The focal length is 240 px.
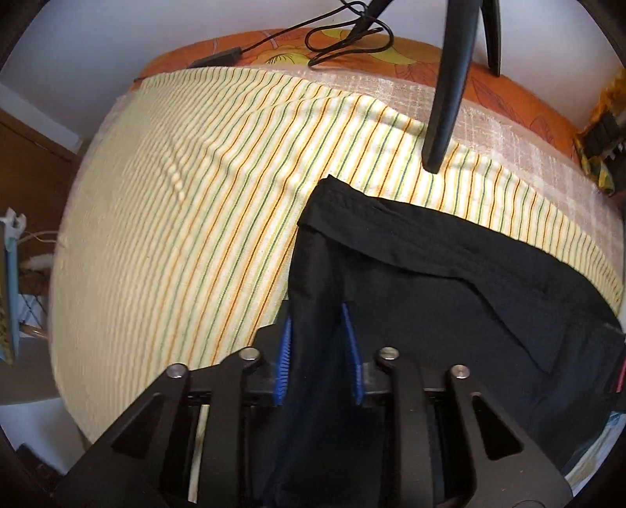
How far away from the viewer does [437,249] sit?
0.12 meters

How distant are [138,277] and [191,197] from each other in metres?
0.08

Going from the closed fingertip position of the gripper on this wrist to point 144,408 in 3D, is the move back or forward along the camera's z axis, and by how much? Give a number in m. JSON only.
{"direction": "back", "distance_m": 0.084}

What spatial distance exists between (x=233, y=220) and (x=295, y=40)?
206 mm

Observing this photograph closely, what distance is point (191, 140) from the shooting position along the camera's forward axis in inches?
6.77

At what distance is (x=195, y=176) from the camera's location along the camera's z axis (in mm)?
163

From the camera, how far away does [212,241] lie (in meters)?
0.15

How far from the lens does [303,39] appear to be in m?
0.18

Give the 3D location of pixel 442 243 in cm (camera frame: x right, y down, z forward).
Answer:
(7.1, -0.2, 12.1)

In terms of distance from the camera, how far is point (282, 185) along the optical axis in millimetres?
148

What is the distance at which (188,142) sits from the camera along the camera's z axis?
0.565ft

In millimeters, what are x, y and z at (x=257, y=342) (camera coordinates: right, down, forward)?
(-22, 36, 85)

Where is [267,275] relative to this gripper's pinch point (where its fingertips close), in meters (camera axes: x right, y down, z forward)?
(-0.029, -0.020, 0.012)

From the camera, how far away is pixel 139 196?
169mm

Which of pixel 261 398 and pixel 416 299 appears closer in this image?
pixel 261 398

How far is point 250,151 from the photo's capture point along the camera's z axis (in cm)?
15.8

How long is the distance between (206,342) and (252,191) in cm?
10.5

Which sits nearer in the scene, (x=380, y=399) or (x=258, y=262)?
(x=380, y=399)

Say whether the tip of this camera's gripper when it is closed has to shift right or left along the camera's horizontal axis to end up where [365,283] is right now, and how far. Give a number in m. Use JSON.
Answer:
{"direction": "right", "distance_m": 0.026}

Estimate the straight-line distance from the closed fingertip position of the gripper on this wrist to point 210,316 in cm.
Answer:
7.0

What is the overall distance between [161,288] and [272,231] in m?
0.10

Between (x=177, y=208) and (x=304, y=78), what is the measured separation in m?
0.15

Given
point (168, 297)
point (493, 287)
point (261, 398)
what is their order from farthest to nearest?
point (168, 297), point (493, 287), point (261, 398)

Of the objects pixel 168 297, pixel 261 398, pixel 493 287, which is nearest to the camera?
pixel 261 398

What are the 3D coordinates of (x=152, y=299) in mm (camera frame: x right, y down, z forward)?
(-124, 41, 152)

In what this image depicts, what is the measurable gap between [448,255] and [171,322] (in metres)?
0.19

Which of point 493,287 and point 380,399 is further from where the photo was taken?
point 493,287
